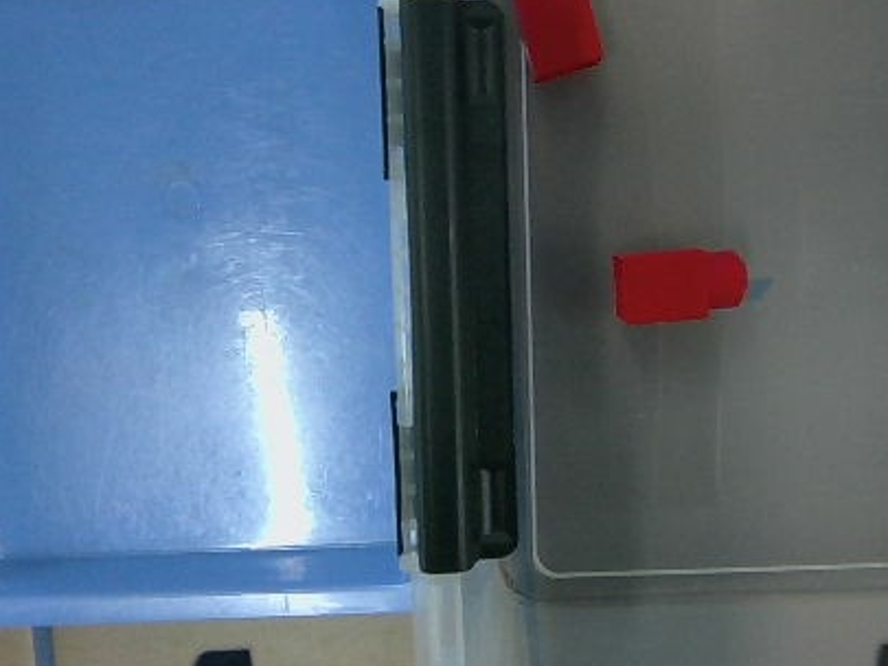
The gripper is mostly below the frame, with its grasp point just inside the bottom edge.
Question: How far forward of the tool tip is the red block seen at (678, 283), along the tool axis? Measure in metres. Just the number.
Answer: 0.289

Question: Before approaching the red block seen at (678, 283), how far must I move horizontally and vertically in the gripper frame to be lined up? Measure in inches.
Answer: 2.7 right, 1.2 up

